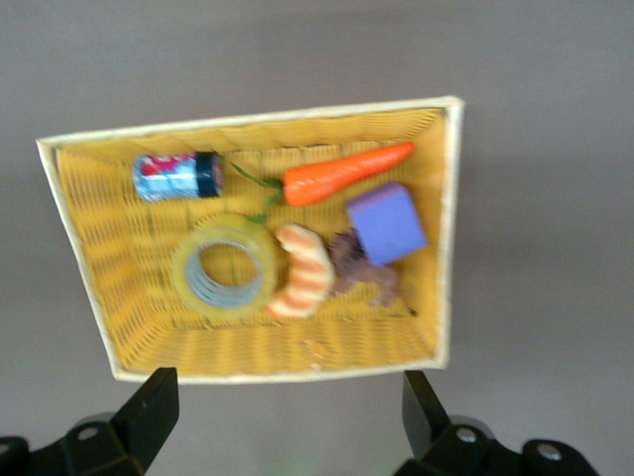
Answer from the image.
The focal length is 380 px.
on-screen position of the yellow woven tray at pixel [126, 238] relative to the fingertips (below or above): Above.
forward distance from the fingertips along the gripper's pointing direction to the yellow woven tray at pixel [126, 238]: 28.9 cm.
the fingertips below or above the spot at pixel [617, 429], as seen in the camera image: Above.
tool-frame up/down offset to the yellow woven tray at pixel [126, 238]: Up 2.8 cm.
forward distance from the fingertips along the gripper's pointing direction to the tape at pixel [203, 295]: 26.6 cm.
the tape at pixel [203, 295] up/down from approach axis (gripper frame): Down 3.3 cm.
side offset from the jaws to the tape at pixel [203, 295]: Left 11.7 cm.
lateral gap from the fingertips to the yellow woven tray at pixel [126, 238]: Left 21.2 cm.
